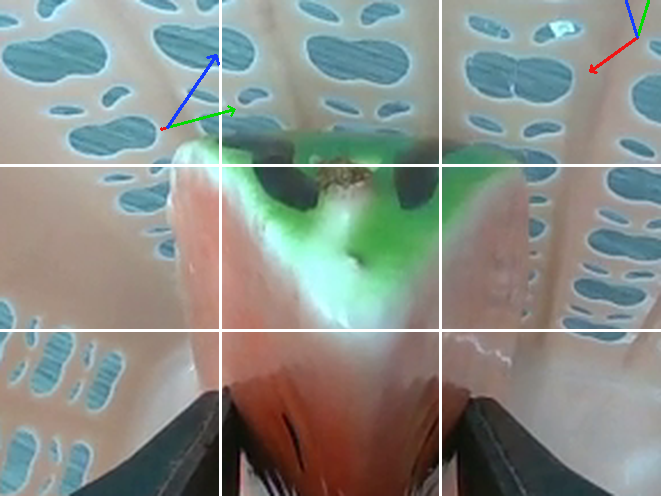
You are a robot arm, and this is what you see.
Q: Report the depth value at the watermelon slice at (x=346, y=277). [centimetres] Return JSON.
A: {"value_cm": 10.5}
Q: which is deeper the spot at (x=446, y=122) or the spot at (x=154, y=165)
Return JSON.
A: {"value": "spot at (x=154, y=165)"}
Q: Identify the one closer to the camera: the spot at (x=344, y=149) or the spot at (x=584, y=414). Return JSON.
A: {"value": "spot at (x=344, y=149)"}
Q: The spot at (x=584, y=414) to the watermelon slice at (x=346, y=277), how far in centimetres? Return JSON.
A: {"value_cm": 12.5}
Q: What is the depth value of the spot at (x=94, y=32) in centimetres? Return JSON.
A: {"value_cm": 12.8}
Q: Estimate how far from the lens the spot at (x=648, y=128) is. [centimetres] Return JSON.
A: {"value_cm": 12.6}
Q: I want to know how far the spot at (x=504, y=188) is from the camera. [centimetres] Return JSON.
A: {"value_cm": 13.0}
